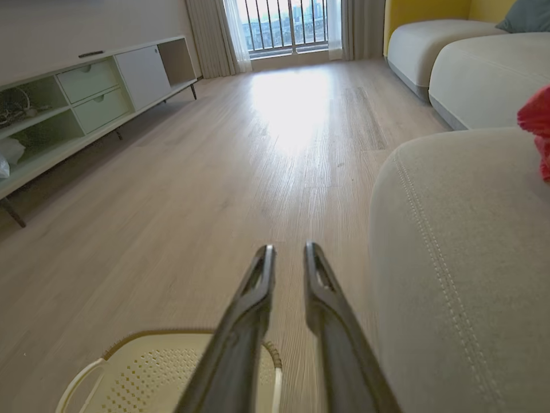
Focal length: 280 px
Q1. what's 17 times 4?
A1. 68

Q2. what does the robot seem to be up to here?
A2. probably tidying up the living room

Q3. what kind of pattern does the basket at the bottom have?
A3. it's covered in lots of small round holes.

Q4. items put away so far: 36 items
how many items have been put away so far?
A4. 36 items

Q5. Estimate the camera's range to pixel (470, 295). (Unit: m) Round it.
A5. 0.2 m

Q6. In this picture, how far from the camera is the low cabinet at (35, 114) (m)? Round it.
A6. 1.3 m

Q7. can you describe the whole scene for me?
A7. it's a living room with a pale wood floor, a low tv cabinet on the left and a light-coloured sofa on the right. daylight comes in through a curtained window with railings at the far end. a gripper reaches in from the bottom, next to a cream basket, and something red sits on the sofa.

